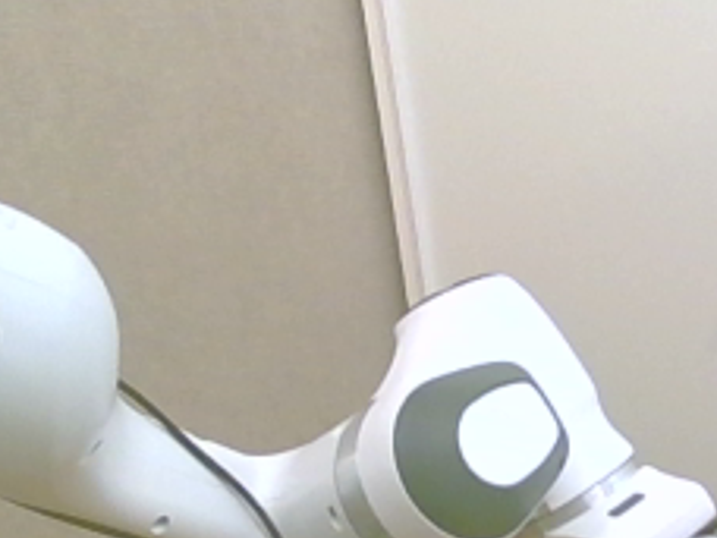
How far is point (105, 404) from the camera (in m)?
0.503
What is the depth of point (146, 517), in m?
0.602
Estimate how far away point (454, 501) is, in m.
0.583
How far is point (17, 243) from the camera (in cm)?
46.6
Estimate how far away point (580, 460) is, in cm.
66.3
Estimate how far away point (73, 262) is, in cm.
48.5
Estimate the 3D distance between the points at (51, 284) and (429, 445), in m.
0.187
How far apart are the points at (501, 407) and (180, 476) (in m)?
0.163
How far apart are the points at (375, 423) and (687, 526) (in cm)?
16.5
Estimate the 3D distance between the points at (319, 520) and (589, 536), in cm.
14.0
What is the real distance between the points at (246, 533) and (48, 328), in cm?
20.3
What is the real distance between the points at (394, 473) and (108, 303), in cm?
15.3
